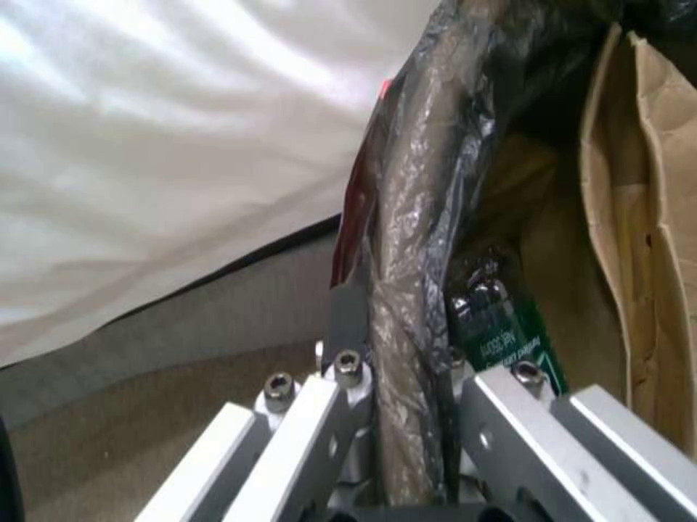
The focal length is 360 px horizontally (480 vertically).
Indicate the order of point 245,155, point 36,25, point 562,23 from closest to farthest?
1. point 562,23
2. point 36,25
3. point 245,155

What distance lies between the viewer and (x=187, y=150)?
283 millimetres

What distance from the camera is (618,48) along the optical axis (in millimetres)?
142

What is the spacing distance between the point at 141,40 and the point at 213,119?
0.196 ft

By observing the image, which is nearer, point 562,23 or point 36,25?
point 562,23

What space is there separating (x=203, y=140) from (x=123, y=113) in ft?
0.18

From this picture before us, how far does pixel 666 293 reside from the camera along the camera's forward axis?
0.465ft

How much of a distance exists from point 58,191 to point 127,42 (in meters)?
0.10

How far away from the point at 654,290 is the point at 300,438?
0.16 m

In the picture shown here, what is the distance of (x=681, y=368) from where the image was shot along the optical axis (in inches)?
5.51

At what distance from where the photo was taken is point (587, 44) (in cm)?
13.9

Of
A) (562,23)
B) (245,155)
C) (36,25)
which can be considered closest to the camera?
(562,23)

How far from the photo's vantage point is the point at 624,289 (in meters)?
0.15

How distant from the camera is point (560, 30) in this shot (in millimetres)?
130

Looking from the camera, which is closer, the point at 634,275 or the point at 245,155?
the point at 634,275

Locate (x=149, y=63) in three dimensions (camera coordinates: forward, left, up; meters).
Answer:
(0.244, 0.138, 0.105)

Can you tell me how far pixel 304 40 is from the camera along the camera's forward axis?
10.54 inches

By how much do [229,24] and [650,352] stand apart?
28.3 cm

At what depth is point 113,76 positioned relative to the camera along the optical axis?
0.24 metres

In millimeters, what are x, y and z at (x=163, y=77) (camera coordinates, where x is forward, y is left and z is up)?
(250, 132, 100)

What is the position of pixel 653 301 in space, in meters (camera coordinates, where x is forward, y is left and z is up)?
(0.148, -0.129, -0.012)

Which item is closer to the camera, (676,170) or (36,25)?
(676,170)
